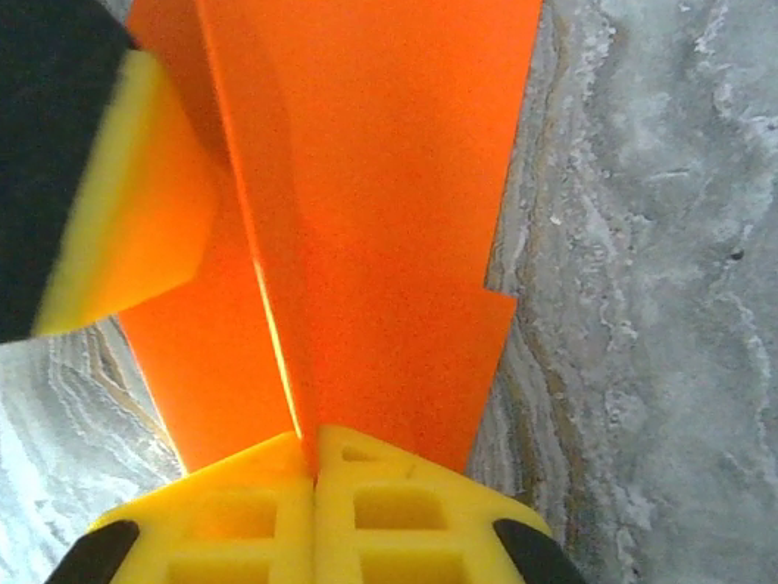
My fingers vs the paper near x=380, y=109: how far apart, left to right? Maybe 13 mm right.
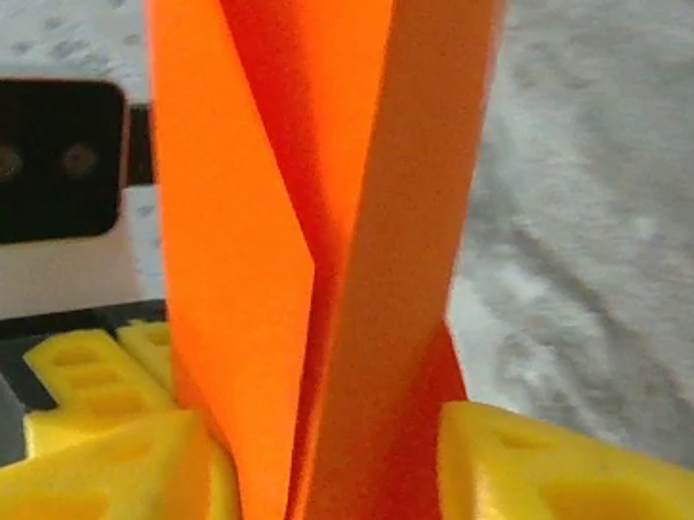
My fingers vs the folded paper near x=353, y=141: how far apart, left to right? Maybe 4 mm right.
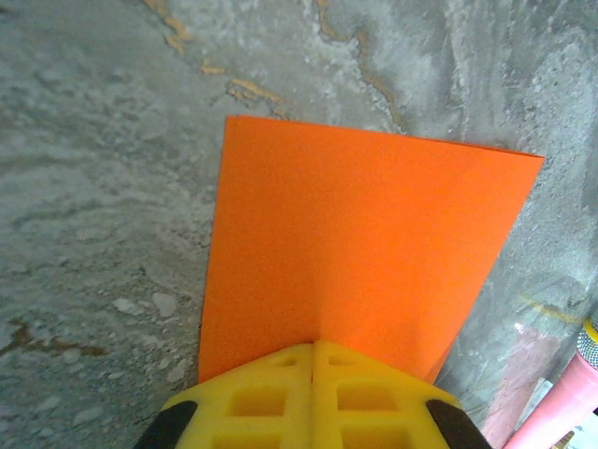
My fingers vs the pink toy microphone near x=561, y=412: how far apart, left to right? Maybe 210 mm right.
